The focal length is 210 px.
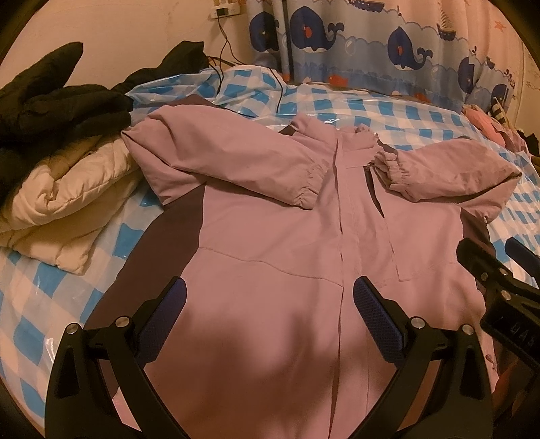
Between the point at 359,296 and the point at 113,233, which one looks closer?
the point at 359,296

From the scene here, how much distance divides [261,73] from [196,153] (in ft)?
1.676

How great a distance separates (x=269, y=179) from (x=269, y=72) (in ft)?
1.877

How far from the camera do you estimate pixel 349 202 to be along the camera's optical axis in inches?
10.63

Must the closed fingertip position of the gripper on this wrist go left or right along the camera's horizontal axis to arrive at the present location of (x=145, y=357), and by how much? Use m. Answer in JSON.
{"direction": "left", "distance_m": 0.047}

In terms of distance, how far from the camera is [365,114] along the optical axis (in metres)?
0.505

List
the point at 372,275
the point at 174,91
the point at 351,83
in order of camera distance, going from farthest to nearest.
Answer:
the point at 351,83 → the point at 174,91 → the point at 372,275

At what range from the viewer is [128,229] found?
10.26 inches

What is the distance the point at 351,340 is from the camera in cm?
14.5

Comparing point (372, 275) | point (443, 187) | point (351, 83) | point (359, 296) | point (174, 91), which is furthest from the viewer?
point (351, 83)

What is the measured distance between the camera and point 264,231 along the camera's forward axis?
24.6 cm

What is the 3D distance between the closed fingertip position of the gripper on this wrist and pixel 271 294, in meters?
0.069

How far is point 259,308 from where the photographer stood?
0.179 metres

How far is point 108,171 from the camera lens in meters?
0.229

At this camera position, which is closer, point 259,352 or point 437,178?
point 259,352

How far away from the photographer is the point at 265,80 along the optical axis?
571 millimetres

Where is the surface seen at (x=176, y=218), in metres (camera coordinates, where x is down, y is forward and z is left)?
(-0.001, 0.259, 0.122)

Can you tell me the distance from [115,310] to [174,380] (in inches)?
3.78

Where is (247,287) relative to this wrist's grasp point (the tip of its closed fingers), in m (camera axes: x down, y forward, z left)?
(0.032, 0.065, 0.019)

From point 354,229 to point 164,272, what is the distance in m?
0.226

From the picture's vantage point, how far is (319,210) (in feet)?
0.870

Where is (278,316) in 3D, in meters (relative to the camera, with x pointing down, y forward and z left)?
(0.087, 0.172, -0.010)

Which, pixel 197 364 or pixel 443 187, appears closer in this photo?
pixel 197 364

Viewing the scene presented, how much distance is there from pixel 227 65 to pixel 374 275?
3.159ft

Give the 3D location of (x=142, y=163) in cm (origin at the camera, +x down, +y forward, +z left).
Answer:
(-7.7, 24.2, 17.3)

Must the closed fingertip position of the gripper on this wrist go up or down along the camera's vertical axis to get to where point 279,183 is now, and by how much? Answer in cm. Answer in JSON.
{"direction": "up", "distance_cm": 8.0}

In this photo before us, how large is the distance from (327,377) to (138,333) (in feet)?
0.480
